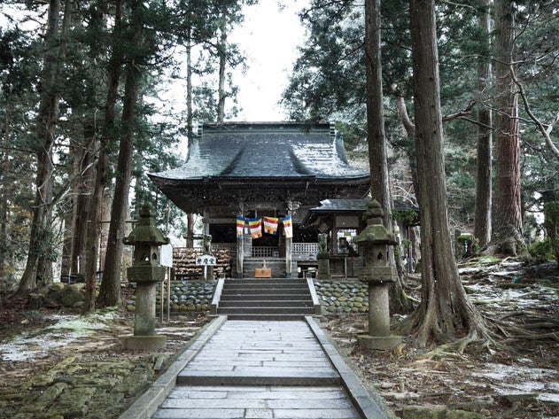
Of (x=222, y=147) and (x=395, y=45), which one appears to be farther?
(x=222, y=147)

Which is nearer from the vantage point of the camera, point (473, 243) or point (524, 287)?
point (524, 287)

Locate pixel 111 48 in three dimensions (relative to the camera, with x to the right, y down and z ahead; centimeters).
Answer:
(-462, -442, 1138)

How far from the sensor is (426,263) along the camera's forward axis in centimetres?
721

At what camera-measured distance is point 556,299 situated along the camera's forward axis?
865 cm

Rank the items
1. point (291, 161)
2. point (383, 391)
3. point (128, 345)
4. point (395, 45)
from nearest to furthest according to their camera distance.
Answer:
point (383, 391) < point (128, 345) < point (395, 45) < point (291, 161)

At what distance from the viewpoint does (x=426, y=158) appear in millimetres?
7420

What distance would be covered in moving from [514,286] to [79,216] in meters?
15.4

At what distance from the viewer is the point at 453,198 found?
24.9 metres

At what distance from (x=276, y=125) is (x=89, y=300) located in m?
13.7

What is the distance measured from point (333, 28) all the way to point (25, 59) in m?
8.47

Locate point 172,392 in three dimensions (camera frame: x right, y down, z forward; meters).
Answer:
(-1.10, 1.88, 4.26)

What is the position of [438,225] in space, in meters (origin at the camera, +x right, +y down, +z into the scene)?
(2.65, 0.27, 7.17)

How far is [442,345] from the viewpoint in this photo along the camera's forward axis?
6.42 metres

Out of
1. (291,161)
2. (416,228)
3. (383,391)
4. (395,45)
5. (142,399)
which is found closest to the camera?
(142,399)

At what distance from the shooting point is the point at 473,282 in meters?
11.1

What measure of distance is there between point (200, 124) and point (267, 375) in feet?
58.4

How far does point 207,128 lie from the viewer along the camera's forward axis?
21.4 m

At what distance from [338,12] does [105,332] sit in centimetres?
1006

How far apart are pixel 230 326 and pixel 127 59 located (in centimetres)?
708

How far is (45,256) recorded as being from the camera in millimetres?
11674

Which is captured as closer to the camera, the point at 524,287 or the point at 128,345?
the point at 128,345

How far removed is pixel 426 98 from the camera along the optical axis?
752 centimetres
